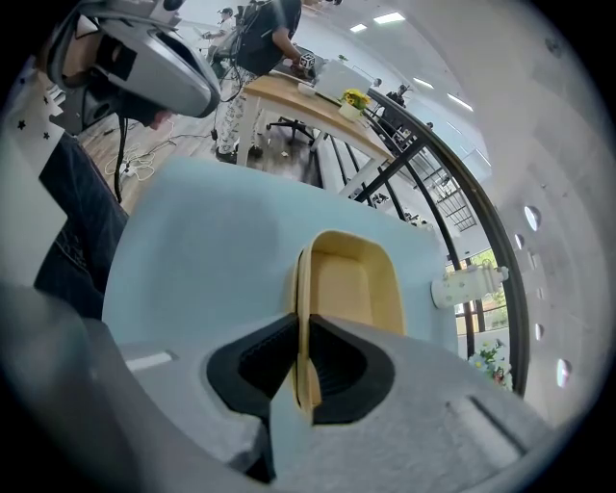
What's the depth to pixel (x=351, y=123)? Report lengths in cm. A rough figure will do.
63 centimetres from the camera.

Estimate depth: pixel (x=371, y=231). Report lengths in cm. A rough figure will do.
Close to 28 centimetres.

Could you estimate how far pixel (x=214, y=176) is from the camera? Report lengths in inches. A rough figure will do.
Maybe 7 inches.

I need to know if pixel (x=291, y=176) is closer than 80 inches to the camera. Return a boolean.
True

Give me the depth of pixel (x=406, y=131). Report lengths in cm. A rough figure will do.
Looks like 223 centimetres.

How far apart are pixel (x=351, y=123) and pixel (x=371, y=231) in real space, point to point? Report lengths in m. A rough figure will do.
Close to 0.71 metres.

